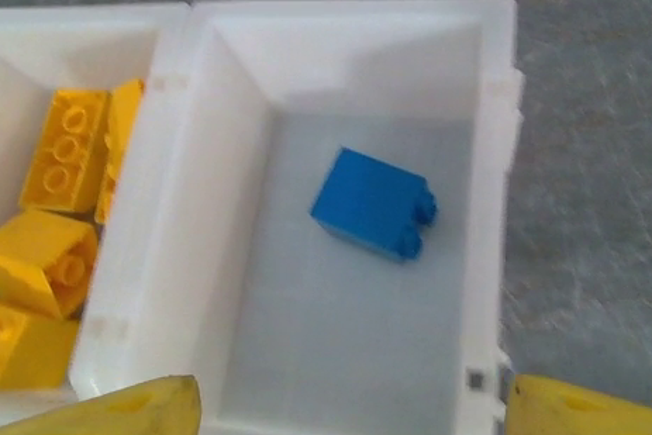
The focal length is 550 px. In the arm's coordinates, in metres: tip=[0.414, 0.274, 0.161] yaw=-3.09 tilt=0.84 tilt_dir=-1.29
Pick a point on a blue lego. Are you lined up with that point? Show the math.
Blue lego: at (372, 203)
Going straight down, the gripper lands at: (437, 400)
Gap right in the image ~ -0.018 m
Gap up in the image ~ 0.073 m
Image right, in the arm's axes = (cos(yaw), sin(yaw)) = (cos(-3.09), sin(-3.09)) = (-0.999, -0.052)
Image up, in the arm's axes = (-sin(yaw), cos(yaw)) = (0.052, -0.999)
Move = gap right * image right + gap up * image up = -0.018 * (-0.999, -0.052) + 0.073 * (0.052, -0.999) = (0.022, -0.072) m
New position = tip + move = (0.414, 0.274) + (0.022, -0.072) = (0.436, 0.202) m
Length of the move = sqrt(0.022**2 + (-0.072)**2) = 0.075 m
Lined up (within 0.02 m)? 0.075 >= 0.02, so no
